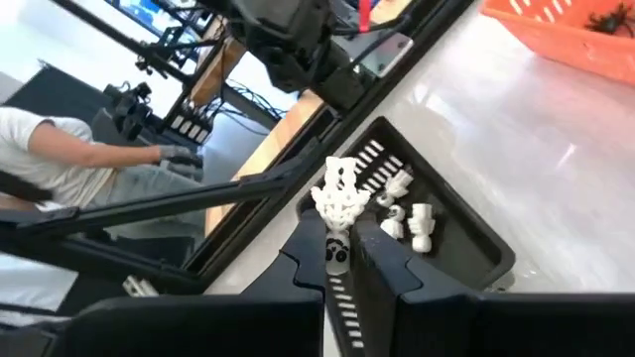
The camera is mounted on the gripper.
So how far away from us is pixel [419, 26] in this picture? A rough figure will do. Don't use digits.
thirty-four centimetres
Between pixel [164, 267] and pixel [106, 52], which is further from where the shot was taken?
pixel [106, 52]
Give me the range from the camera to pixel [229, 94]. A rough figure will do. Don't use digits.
one hundred forty-nine centimetres
